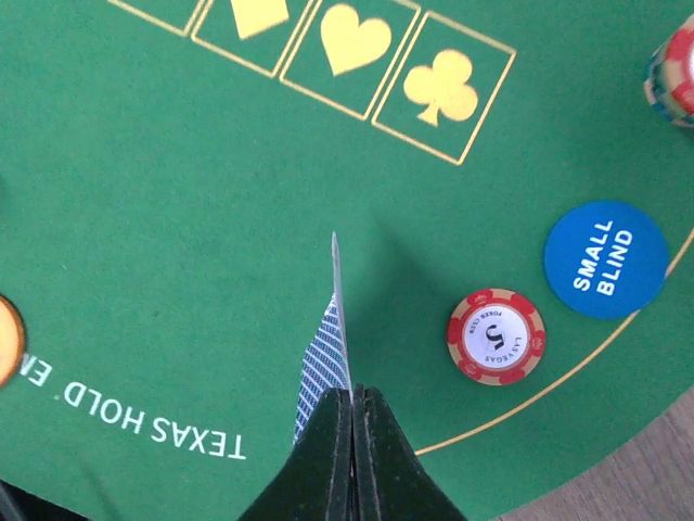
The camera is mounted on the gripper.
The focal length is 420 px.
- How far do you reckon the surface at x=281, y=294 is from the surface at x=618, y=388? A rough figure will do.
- 15 centimeters
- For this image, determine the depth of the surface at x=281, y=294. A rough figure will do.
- 18 centimeters
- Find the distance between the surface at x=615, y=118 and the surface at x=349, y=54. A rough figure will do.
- 12 centimeters
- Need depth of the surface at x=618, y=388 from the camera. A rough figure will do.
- 17 centimeters
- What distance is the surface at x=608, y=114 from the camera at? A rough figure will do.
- 18 centimeters
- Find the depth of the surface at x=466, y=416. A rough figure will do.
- 18 centimeters
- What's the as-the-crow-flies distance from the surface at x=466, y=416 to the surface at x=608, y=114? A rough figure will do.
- 14 centimeters
